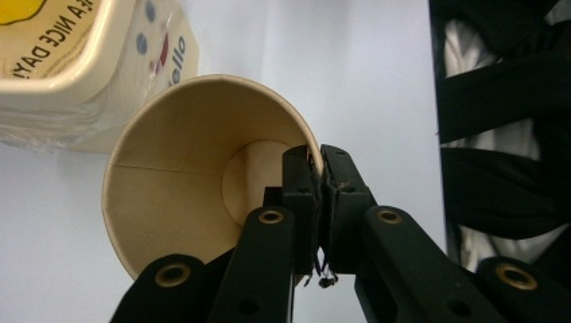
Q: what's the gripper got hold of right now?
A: it's pinching the rim of a tan paper cup.
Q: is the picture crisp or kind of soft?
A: it's a bit soft and grainy, but the main shapes are easy to make out.
Q: By what amount is point x=210, y=246 deeper than point x=133, y=203 (millimeters)?
A: 37 mm
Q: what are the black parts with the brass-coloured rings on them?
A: the gripper's jaws
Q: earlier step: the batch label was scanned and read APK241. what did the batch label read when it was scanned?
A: the batch label read APK241.
Q: closer one? point x=90, y=136 / point x=298, y=195
A: Point x=298, y=195
Q: Depth to the cup at x=195, y=182, please. Give it in millimeters.
A: 175 mm
